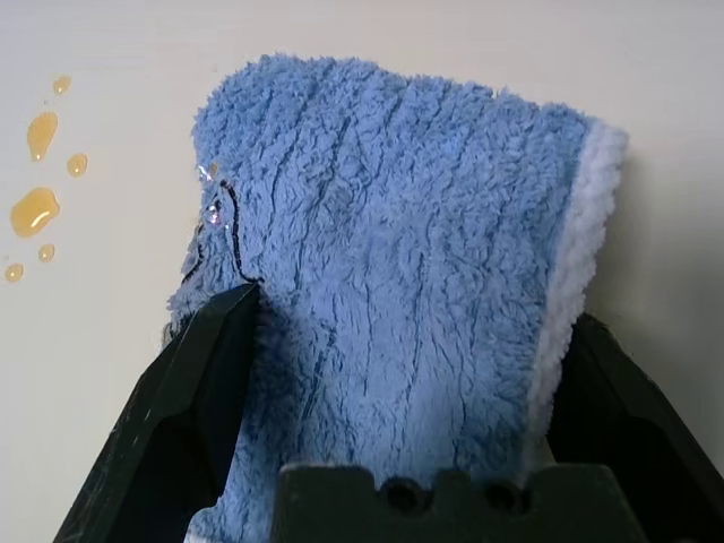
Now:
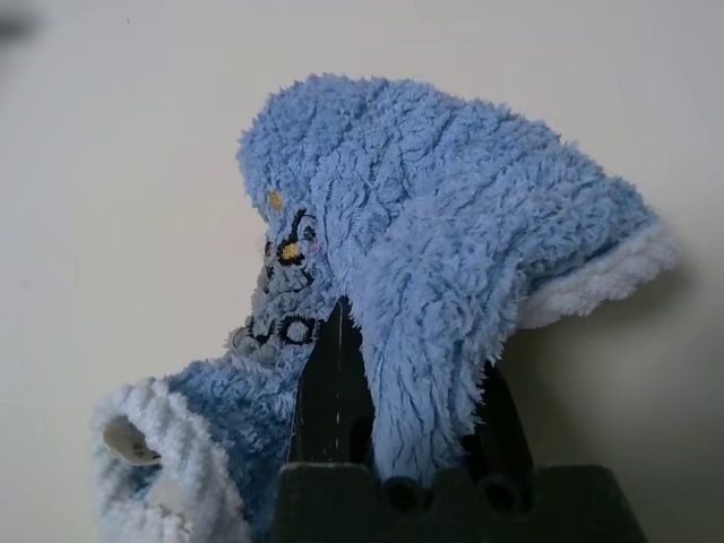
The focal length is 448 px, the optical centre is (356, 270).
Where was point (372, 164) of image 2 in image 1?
moved
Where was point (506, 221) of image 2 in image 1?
moved
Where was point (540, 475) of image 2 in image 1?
on the gripper
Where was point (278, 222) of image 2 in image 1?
moved
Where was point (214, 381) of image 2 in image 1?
out of view
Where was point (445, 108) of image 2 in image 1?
moved
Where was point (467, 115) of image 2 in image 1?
moved
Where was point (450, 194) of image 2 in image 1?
moved
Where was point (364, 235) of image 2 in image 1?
moved
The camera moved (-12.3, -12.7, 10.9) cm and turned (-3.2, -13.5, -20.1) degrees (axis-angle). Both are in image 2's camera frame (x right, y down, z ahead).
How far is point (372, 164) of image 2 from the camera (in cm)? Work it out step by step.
In image 1: it moved, so can't triangulate
Depth ≈ 10.8 cm
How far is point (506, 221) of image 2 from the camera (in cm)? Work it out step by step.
In image 1: it moved, so can't triangulate
Depth ≈ 9.0 cm
